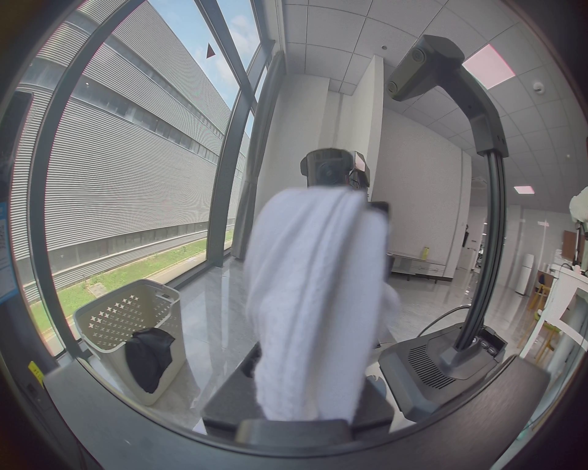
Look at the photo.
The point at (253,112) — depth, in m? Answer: 1.49 m.
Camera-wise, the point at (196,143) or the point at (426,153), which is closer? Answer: The point at (196,143).
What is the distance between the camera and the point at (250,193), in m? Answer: 1.73 m.
